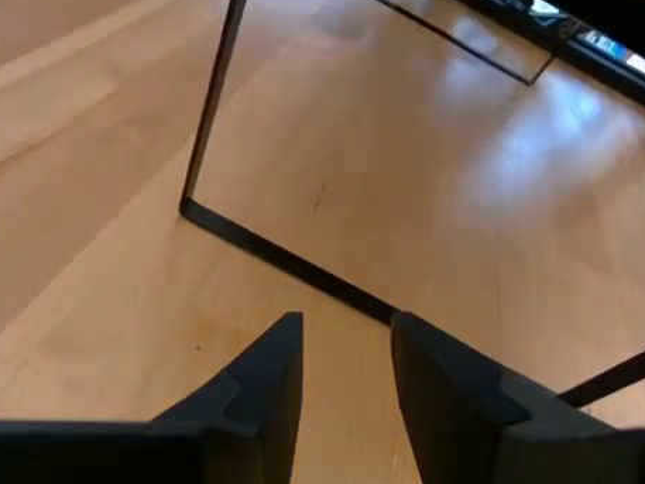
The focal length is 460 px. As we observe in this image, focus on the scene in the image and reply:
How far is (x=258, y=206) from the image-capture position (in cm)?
22.5

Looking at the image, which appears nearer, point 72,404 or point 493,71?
point 72,404

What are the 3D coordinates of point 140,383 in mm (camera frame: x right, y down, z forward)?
(-61, 48, 150)

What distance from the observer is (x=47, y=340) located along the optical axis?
0.15 meters

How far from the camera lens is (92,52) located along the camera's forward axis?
0.25m

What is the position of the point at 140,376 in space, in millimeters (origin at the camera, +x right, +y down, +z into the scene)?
(-62, 46, 151)

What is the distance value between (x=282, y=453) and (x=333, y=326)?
12.7 cm

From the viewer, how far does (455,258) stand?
10.21 inches

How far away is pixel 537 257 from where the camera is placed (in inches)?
11.55

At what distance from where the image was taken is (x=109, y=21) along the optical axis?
0.891 feet

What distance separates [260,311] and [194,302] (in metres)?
0.03

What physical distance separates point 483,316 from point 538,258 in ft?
0.26

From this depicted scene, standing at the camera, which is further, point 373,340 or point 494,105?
point 494,105

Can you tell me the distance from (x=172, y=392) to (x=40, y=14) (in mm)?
231

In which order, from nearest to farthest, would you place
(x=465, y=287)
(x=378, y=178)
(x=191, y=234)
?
(x=191, y=234) → (x=465, y=287) → (x=378, y=178)

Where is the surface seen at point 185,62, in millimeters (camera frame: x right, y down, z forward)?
(-84, -109, 276)

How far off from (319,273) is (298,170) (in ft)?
0.23

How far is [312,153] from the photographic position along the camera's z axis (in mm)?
270

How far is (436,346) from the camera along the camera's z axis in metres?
0.09

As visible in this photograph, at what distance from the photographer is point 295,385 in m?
0.08

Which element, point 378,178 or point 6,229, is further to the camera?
point 378,178

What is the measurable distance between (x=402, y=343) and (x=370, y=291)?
12.5 centimetres

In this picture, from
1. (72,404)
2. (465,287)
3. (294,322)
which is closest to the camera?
(294,322)
